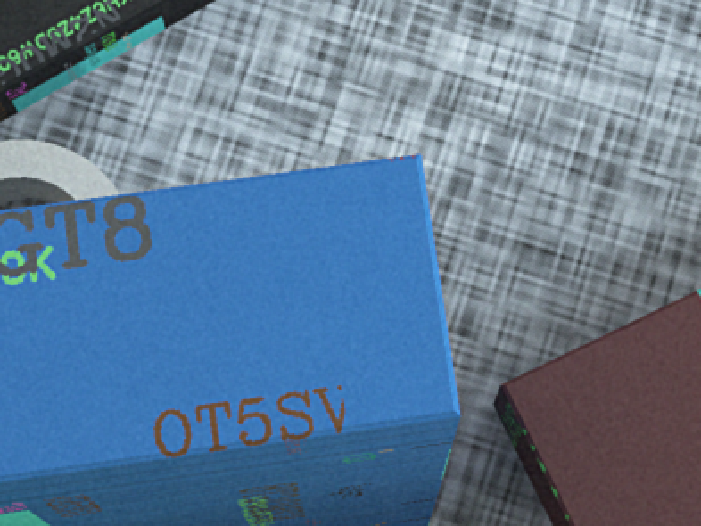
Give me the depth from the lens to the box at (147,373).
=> 319 mm
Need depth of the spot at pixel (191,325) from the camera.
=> 320 mm
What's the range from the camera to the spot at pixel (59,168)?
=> 480 mm
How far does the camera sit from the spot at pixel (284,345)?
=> 319 mm
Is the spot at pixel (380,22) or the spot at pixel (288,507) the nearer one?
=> the spot at pixel (288,507)
